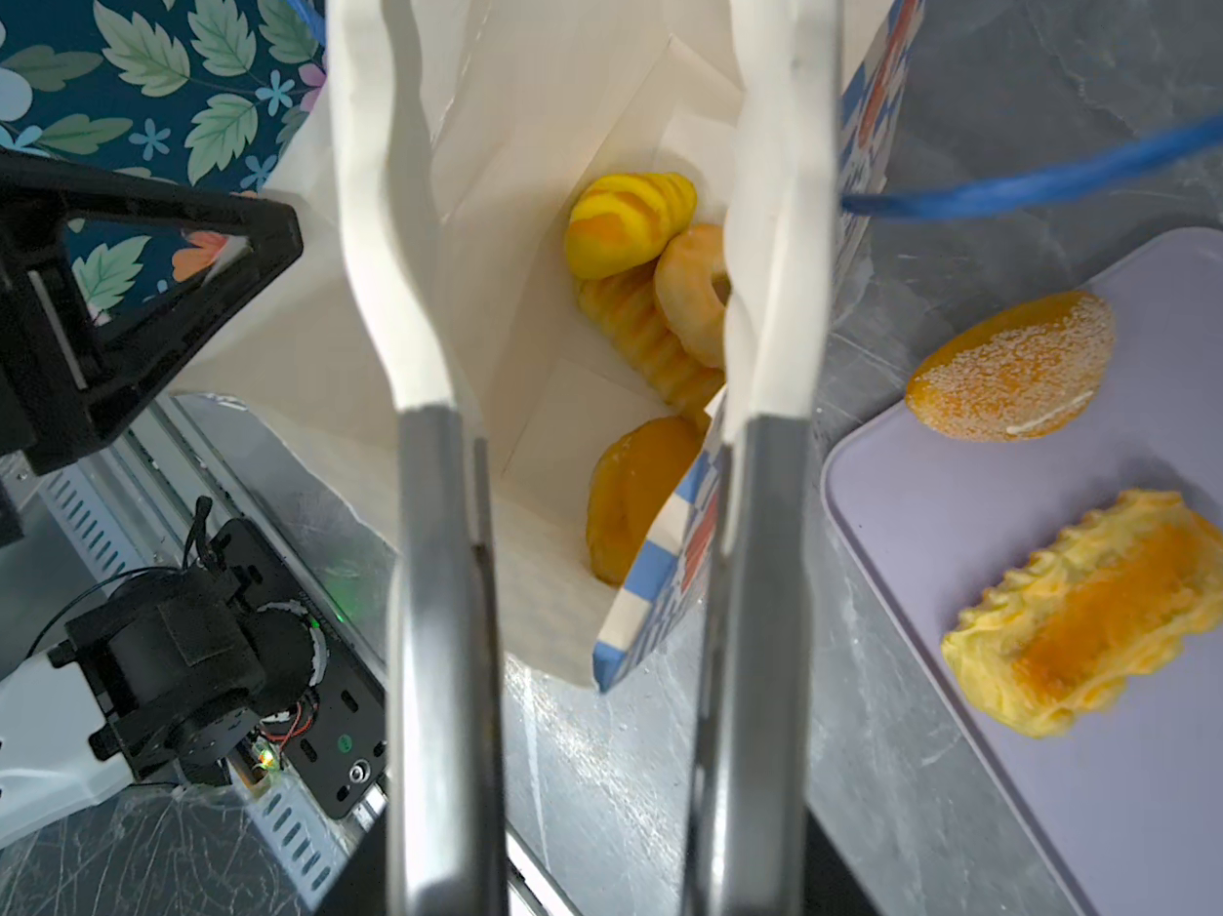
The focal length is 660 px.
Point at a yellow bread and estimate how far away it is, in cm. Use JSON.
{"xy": [1089, 617], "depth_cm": 32.1}
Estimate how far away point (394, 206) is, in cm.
7.7
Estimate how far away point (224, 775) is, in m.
0.445
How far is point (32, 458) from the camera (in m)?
0.154
